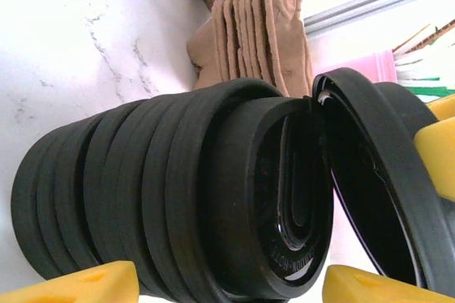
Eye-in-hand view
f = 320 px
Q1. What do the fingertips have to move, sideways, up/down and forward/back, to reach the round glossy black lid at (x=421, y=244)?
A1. Expressed in the hand's own frame, the displacement to the round glossy black lid at (x=421, y=244) is 4.5 centimetres to the right, 2.3 centimetres up and 1.0 centimetres back.

